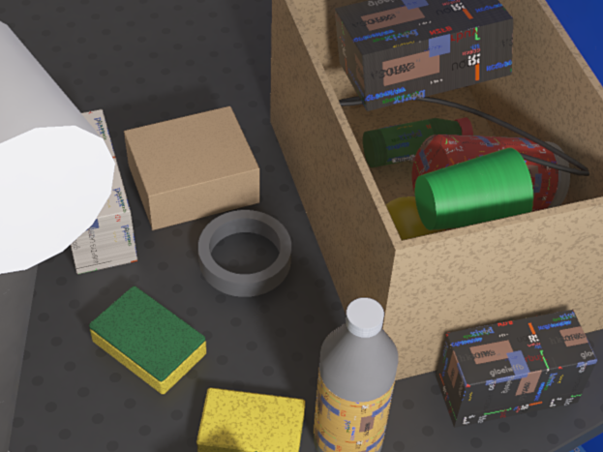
Measure how far the bottle near (407,138) and the box near (192,167) are from each other. Report lengths in cm. About 25 cm apart.
Order the point at (322,398) and the bottle near (407,138) by distance to the camera: which is closest? The point at (322,398) is the nearer one.
Distance of the box near (192,167) from the lens? Report lengths in cm. About 118 cm.
Which is closer to where the photo was taken from, the point at (406,344) or the point at (70,7)? The point at (406,344) is closer to the camera.
What is the true 3D distance from the point at (358,130) to the point at (541,296)? Report lengths in cm. Close to 35 cm.
How far back from the lens is the point at (206,142)? Report lengths in cm. Looks like 120 cm.
Can you tell me whether the point at (541,296) or the point at (358,130) is closer to the camera? The point at (541,296) is closer.
